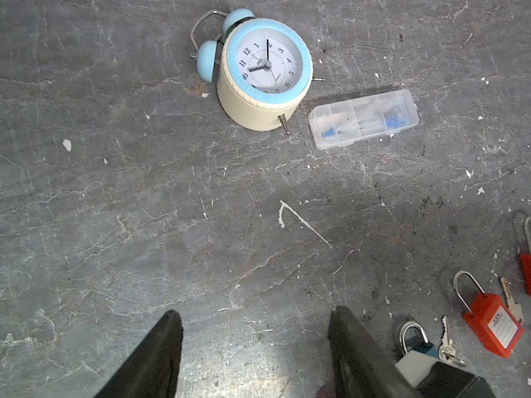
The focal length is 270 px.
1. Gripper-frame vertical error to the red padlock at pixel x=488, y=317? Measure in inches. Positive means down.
6.4
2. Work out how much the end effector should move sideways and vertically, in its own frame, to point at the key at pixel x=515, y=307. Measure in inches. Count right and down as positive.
11.8, 7.1
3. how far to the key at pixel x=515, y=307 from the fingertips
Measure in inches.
15.0
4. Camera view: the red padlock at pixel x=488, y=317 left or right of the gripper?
right
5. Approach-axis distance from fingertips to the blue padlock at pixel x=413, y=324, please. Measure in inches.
4.8
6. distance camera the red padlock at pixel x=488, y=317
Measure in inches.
11.0
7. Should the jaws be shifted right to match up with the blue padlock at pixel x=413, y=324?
Yes
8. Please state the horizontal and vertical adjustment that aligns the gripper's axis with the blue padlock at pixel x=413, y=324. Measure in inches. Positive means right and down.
6.5, 6.6
